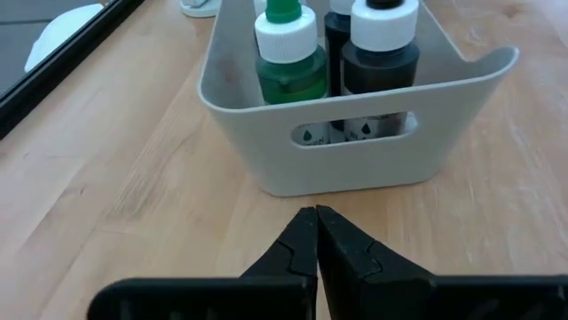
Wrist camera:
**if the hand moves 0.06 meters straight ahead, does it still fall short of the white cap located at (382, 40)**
no

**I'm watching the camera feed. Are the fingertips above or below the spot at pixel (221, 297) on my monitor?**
above

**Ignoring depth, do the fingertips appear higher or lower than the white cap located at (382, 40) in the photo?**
lower

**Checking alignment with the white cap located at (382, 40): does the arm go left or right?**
right

